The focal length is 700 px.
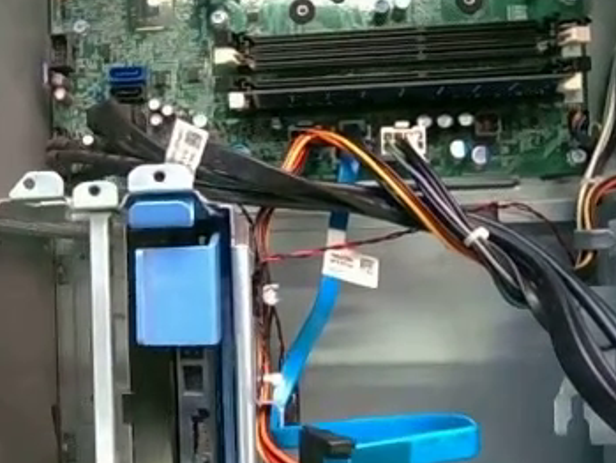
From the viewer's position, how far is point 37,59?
30.8 centimetres

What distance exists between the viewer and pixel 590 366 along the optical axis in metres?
0.223

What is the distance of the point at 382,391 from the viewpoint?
1.117 feet

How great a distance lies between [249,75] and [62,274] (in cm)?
13.2

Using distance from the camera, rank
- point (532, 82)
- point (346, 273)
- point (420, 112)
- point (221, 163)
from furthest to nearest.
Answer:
1. point (420, 112)
2. point (532, 82)
3. point (346, 273)
4. point (221, 163)

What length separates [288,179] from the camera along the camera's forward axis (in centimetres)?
26.1

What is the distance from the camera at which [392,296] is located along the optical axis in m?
0.344

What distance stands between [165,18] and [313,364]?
179 millimetres

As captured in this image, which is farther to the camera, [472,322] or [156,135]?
[472,322]

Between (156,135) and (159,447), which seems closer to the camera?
(159,447)

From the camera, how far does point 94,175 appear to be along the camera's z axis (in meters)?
0.319

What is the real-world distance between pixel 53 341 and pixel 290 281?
0.117 meters

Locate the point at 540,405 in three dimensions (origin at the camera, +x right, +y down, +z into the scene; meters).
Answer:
(0.108, 0.082, 0.342)

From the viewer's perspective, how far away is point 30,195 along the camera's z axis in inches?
7.17

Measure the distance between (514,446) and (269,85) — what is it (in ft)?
0.666

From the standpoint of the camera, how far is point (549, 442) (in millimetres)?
341

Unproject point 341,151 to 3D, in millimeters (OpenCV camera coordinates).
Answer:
(13, -32, 292)

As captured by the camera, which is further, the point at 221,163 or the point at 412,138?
the point at 412,138

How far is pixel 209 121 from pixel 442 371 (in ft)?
0.530

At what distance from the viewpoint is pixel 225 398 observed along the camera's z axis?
7.53 inches

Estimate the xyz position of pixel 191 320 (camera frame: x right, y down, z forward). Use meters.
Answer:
(-0.031, 0.024, 0.183)

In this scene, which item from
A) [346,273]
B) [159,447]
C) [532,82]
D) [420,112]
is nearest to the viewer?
[159,447]

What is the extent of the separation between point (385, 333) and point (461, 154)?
9.0 centimetres
